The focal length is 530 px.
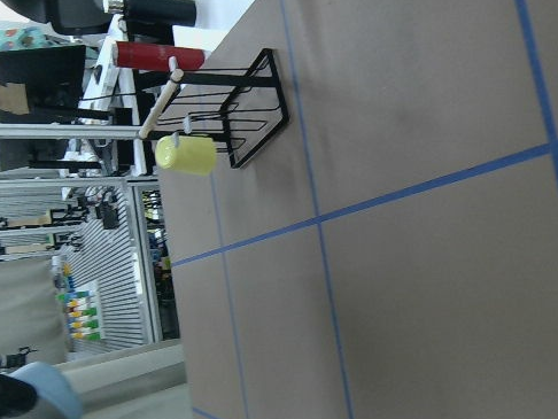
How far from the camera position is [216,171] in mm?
1152

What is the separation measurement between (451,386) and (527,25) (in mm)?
381

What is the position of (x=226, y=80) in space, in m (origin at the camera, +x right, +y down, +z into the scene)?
(-0.080, -0.197, 0.828)

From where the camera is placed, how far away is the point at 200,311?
1.325 m

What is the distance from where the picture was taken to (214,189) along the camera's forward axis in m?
1.167

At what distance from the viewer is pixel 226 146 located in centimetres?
106.6

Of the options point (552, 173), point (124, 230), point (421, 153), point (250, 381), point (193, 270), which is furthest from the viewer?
point (124, 230)

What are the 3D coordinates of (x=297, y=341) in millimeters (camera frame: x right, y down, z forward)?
(32, 225, 892)

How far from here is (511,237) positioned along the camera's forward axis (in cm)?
49.8

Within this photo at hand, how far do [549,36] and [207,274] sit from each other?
953mm

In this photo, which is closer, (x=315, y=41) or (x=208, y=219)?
(x=315, y=41)

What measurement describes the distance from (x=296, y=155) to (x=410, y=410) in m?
0.415

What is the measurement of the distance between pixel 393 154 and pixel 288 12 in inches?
13.03

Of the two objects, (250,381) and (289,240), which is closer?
(289,240)

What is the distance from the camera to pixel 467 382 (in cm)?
56.0

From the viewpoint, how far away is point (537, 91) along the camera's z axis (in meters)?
0.464

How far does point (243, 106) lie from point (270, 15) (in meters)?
0.176

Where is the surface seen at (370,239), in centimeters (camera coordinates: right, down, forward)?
(12.1, 3.9, 69.4)

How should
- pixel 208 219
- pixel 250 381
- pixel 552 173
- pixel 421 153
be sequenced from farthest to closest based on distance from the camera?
pixel 208 219 → pixel 250 381 → pixel 421 153 → pixel 552 173

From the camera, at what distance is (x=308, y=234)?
32.81 inches

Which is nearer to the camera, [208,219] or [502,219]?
[502,219]

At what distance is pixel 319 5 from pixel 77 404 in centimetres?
59.1

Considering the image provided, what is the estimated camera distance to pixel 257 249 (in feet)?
3.280
